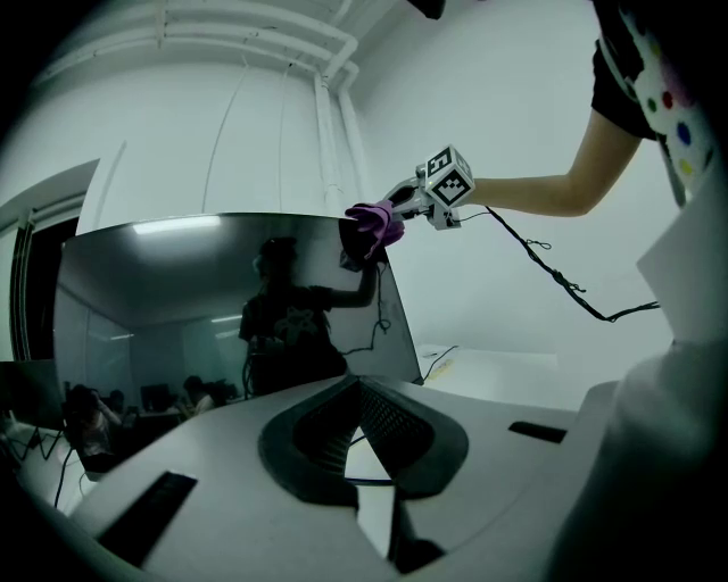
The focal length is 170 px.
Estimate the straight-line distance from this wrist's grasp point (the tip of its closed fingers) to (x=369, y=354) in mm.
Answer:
184

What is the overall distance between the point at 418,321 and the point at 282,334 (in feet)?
2.557

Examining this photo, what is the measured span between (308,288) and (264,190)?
2.087ft

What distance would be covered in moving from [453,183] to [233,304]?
380mm

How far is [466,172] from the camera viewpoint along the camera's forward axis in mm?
233

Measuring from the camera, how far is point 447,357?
65.4 cm

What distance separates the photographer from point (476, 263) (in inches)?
25.97

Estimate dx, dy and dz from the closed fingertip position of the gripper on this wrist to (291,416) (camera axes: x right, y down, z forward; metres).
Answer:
(-0.037, -0.001, -0.051)

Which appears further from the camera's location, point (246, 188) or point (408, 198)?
point (246, 188)

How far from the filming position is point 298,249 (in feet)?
0.887

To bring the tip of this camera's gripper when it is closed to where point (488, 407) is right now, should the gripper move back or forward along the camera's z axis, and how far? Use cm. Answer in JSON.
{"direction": "back", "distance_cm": 5.4}

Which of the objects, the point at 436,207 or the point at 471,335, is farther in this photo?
the point at 471,335

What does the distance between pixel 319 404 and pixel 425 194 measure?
1.138 ft

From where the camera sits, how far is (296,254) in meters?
0.266

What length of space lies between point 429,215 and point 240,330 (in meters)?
0.395

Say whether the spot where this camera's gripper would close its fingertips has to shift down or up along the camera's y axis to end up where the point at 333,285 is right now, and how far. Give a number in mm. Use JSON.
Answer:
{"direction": "up", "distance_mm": 62}

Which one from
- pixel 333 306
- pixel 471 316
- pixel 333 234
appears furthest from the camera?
pixel 471 316

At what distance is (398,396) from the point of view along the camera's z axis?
78 mm

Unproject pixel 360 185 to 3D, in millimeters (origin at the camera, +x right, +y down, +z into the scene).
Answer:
(-13, -588, 872)

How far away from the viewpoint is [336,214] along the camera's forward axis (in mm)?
682

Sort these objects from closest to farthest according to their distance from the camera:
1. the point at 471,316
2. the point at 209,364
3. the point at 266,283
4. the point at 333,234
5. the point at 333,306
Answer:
the point at 209,364
the point at 266,283
the point at 333,306
the point at 333,234
the point at 471,316

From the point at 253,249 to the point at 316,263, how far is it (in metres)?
0.103

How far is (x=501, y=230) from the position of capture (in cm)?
57.1

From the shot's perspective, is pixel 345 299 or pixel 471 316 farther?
pixel 471 316

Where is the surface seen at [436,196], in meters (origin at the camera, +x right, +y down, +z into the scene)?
(0.128, -0.164, 0.262)

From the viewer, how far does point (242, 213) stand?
0.761 feet

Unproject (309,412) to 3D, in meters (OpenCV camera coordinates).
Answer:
(-0.023, 0.054, 0.065)
